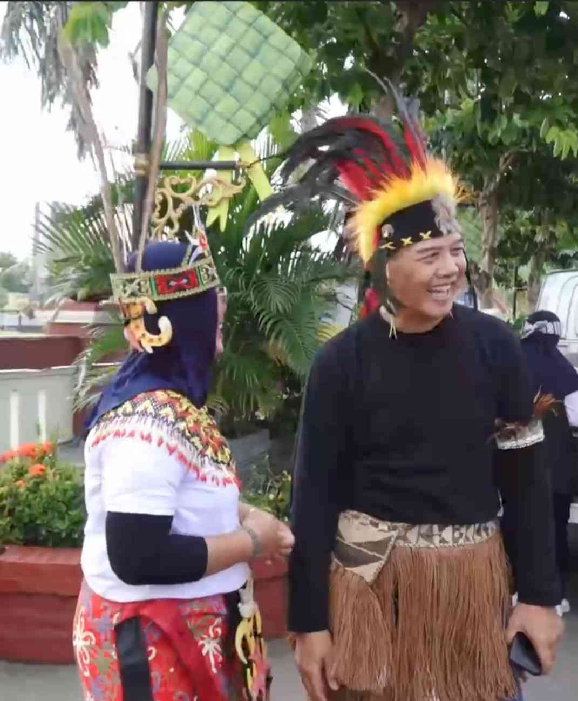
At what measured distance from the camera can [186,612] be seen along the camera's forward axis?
1.86 m

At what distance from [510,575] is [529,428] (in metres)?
0.35

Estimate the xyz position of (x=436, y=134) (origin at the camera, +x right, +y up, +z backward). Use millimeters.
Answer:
(1000, 1467, -6156)

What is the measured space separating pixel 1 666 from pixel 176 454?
102 inches

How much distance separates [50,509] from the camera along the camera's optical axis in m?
3.96

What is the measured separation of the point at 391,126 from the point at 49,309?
734cm

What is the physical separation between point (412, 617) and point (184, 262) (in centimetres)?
92

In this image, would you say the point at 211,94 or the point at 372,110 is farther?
the point at 372,110

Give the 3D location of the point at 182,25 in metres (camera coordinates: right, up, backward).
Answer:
(-0.19, 0.56, -1.58)

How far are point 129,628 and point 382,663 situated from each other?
564 mm

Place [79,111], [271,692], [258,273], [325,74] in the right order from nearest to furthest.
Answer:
[79,111] → [325,74] → [271,692] → [258,273]

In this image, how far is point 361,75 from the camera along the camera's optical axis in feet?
7.88

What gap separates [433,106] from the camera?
334 cm

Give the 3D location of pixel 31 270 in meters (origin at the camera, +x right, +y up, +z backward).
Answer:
(-1.53, 0.47, -5.38)

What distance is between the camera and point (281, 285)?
4734mm

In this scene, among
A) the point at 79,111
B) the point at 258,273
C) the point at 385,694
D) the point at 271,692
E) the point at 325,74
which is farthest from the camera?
the point at 258,273

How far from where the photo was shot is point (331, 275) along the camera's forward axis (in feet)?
15.7

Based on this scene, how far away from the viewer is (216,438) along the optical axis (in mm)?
1938

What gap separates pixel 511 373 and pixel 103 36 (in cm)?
116

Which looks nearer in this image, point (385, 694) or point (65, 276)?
point (385, 694)

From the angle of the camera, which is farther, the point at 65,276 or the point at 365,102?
the point at 65,276

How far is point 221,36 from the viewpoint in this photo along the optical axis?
1625 mm

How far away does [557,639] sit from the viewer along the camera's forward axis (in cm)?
204
